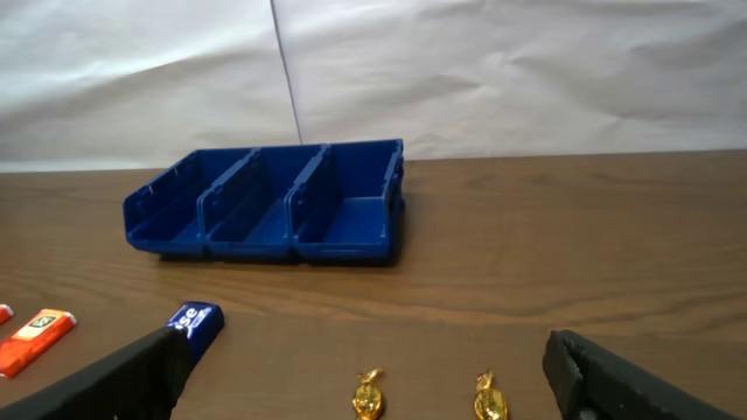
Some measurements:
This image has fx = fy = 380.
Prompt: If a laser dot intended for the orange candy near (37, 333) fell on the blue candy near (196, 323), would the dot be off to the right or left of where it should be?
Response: Right

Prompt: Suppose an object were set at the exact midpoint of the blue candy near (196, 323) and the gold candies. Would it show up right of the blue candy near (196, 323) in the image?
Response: Yes

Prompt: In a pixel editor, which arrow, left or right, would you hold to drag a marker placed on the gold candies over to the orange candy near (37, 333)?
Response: Left

